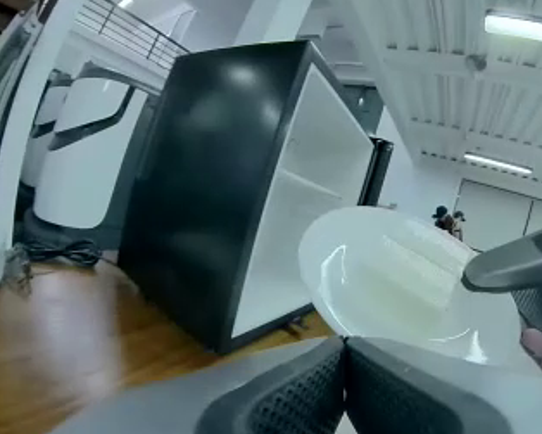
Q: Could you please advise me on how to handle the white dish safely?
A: Grip it gently but firmly by the rim and keep it level, as it may be breakable and there is something resting on it.
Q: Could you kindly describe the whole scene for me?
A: A wide, tilted view shows a bright indoor space with a wooden-looking floor, a white ceiling and a railing higher up. A dark, box-shaped cabinet with a white interior stands open near the middle, and a white dish is close to the camera beside grey gripper parts. White and dark equipment stands on the left, and people are visible in the background on the right.
Q: Which one is more in the foreground, the spot at (159,230) or the spot at (247,104)?
A: spot at (247,104)
Q: Kindly provide the distance between the spot at (282,0) and the fridge at (230,187). (in metres) Round it. Just the number.
A: 1.7
Q: So how far away from us is the spot at (428,51) in this picture? (in metres) Round it. Just the number.
A: 2.6
Q: Depth estimate for the fridge at (230,187), please. (in metres) Round it. Just the number.
A: 0.5
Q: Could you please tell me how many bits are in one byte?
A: Eight bits
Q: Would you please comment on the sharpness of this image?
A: The image looks rather soft and low in resolution, so fine details are hard to make out.
